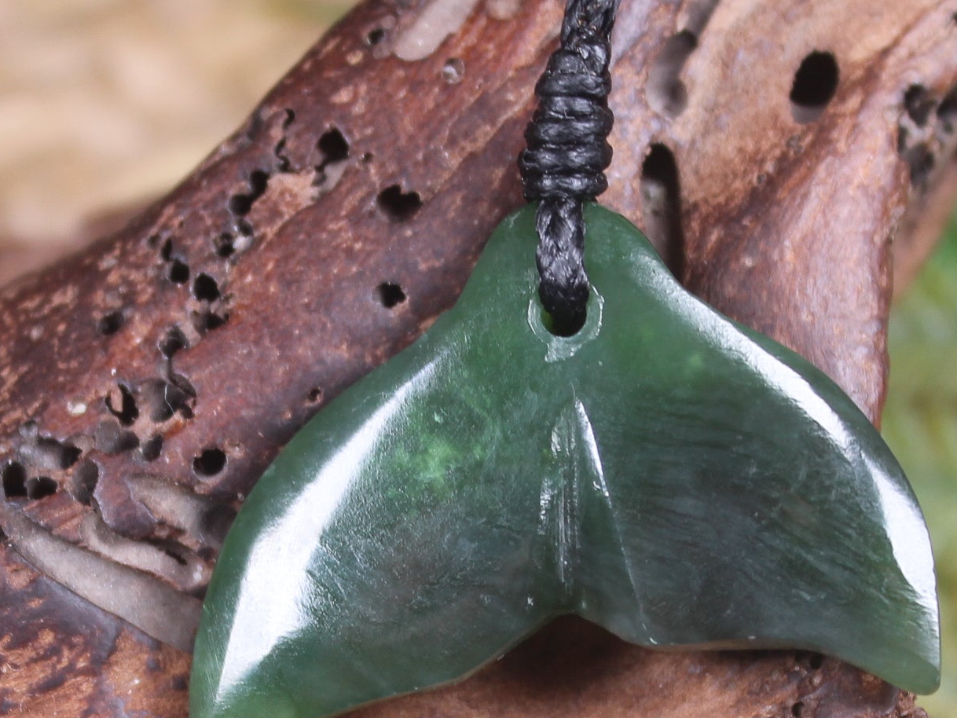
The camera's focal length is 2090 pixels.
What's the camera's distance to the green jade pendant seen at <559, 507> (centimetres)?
Approximately 11.0 cm.
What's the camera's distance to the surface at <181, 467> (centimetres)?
Approximately 11.5 cm.
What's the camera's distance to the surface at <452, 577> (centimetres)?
Approximately 11.0 cm.
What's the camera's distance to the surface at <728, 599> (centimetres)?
Approximately 11.0 cm.
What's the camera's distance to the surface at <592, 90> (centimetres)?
Approximately 10.9 cm.
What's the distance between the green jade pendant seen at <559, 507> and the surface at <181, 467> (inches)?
Approximately 0.8 in.
